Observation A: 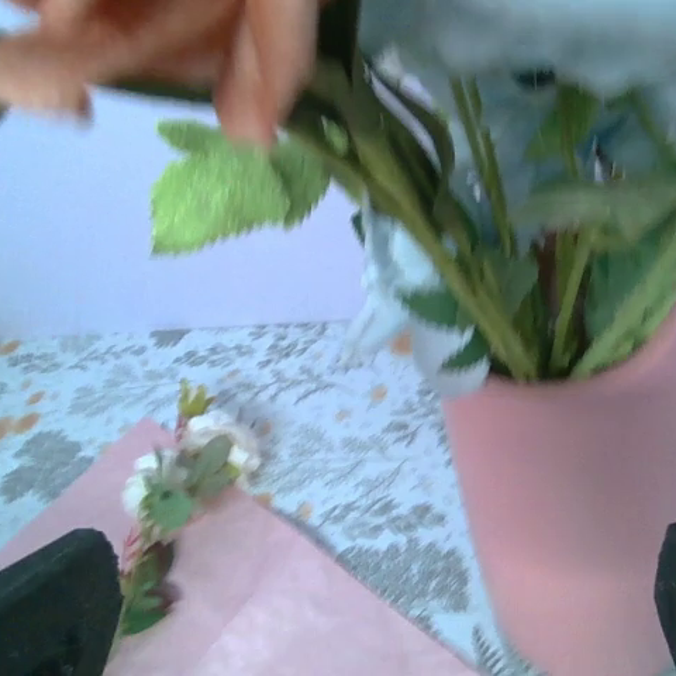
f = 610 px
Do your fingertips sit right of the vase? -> no
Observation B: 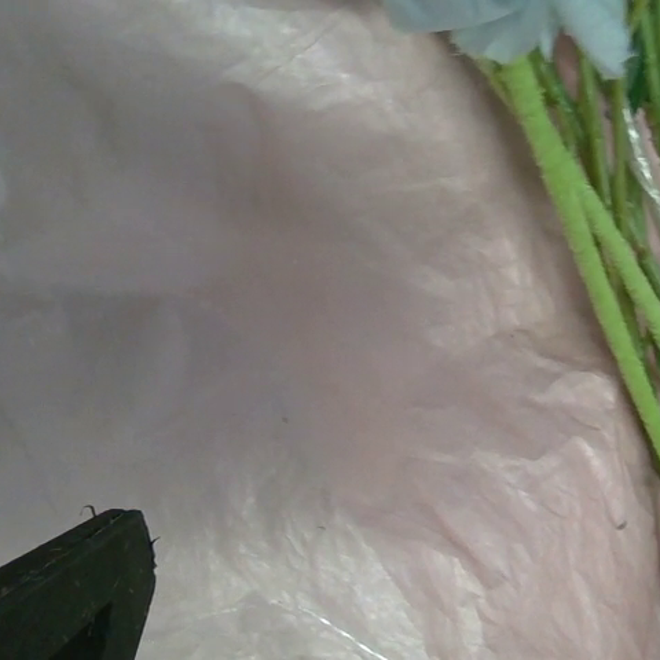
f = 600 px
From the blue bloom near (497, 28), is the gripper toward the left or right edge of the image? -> left
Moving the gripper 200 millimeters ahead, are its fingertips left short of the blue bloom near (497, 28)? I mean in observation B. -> no
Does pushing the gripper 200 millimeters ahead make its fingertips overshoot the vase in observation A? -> yes
